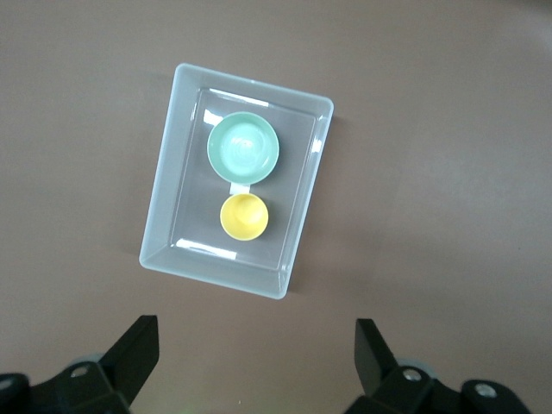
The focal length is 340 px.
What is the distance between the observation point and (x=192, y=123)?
603mm

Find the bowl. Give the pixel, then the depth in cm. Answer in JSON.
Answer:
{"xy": [243, 148], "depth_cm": 60.6}

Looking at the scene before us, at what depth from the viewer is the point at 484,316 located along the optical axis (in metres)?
0.647

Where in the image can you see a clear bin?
(164, 185)

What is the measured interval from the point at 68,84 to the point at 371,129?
0.551m

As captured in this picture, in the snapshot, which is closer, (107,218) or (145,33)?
(145,33)

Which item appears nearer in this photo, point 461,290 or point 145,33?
point 145,33

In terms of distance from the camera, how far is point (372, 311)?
647 millimetres

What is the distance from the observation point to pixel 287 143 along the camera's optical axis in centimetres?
60.8

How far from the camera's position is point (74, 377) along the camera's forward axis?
10.2 cm

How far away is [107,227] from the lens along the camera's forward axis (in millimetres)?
631

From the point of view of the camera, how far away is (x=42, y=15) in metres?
0.581

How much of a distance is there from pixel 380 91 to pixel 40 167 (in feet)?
2.100

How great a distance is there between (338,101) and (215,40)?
0.243m

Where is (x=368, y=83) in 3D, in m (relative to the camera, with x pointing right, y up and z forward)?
(0.160, 0.227, 0.591)

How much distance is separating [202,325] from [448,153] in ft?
1.859

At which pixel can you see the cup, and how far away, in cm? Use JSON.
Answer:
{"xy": [243, 216], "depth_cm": 58.3}

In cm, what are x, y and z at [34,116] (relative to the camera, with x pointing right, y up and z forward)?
(-44.6, 17.1, 60.4)

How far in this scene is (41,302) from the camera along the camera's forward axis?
65.1 centimetres
